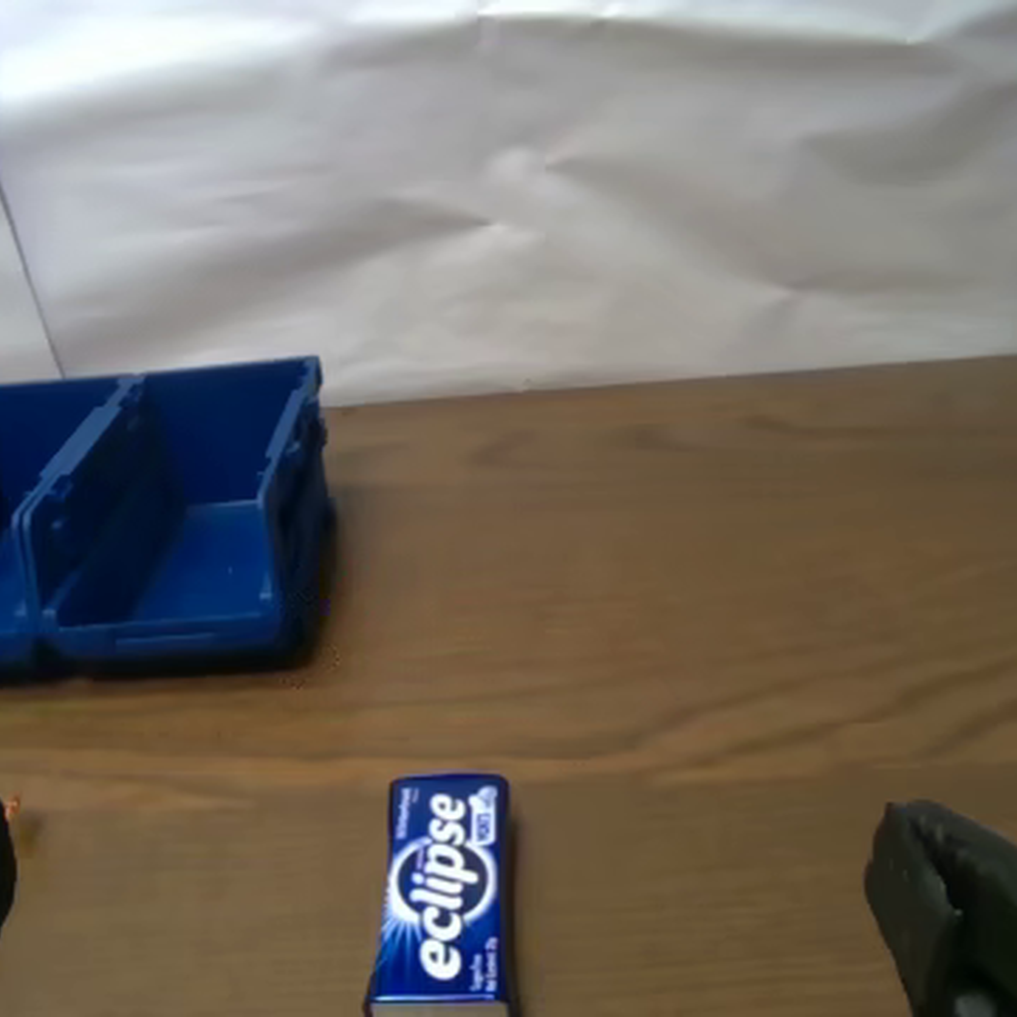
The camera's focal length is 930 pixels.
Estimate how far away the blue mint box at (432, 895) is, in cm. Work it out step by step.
True size ≈ 3.5 cm
Edge pixels: (385, 895), (509, 895)
Apparent size = 509 - 385 = 124 px
Depth = focal length · true size / apparent size = 930 · 3.5 / 124 = 26.2 cm
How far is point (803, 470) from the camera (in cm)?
50.1
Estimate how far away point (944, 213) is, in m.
0.555
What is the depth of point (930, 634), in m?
0.377
